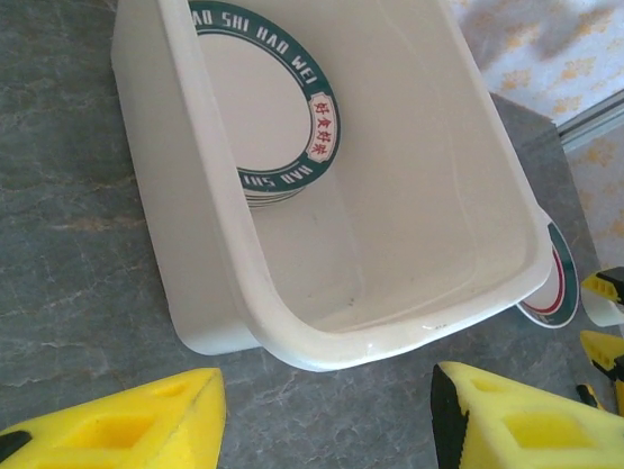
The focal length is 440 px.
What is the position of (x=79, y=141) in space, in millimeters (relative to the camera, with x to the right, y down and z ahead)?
(-176, -71, 335)

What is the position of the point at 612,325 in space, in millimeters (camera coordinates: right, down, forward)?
(443, 134, 639)

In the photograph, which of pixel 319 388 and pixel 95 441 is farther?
pixel 319 388

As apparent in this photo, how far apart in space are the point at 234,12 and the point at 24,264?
10.39 inches

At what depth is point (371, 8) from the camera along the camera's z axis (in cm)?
37.8

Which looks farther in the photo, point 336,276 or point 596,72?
point 596,72

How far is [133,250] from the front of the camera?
1.078ft

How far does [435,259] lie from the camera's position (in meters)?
0.354

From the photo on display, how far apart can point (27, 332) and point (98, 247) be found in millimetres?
69

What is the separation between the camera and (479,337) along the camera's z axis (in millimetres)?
486

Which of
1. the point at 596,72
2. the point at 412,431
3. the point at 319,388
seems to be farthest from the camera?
the point at 596,72

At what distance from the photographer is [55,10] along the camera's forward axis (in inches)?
14.17

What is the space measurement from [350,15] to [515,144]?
16.07 inches

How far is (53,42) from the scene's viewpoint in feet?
1.150

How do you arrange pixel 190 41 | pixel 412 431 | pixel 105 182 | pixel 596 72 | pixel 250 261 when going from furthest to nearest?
pixel 596 72 > pixel 412 431 > pixel 105 182 > pixel 190 41 > pixel 250 261

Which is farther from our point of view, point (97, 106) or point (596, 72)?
point (596, 72)

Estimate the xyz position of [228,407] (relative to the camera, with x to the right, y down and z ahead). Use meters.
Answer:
(-0.060, 0.126, 0.326)

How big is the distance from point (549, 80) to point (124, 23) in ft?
2.105

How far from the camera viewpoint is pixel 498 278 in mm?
277

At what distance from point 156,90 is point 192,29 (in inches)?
3.03

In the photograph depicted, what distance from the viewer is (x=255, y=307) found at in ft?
0.554

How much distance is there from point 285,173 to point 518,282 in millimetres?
196

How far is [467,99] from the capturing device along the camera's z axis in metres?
0.321
